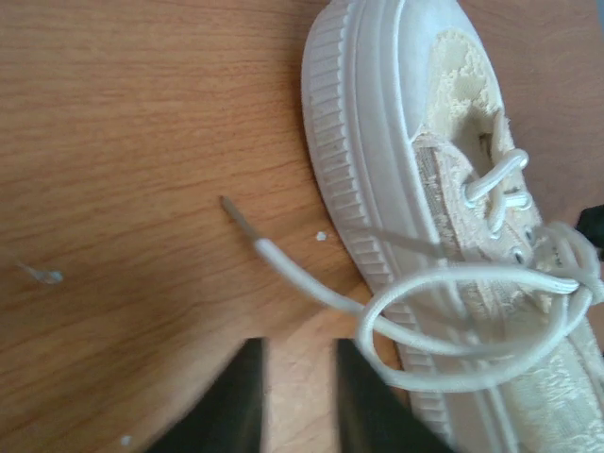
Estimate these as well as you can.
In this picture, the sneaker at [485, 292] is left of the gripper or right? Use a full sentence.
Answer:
To bring the tool in line with the sneaker at [485, 292], nudge it right.
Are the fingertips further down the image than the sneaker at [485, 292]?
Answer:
Yes.
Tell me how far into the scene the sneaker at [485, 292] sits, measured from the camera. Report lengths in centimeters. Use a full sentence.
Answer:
Relative to the camera, the sneaker at [485, 292] sits at a depth of 12.5 centimeters.
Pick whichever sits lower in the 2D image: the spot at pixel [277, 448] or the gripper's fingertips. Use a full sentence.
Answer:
In the 2D image, the spot at pixel [277, 448] appears lower than the gripper's fingertips.
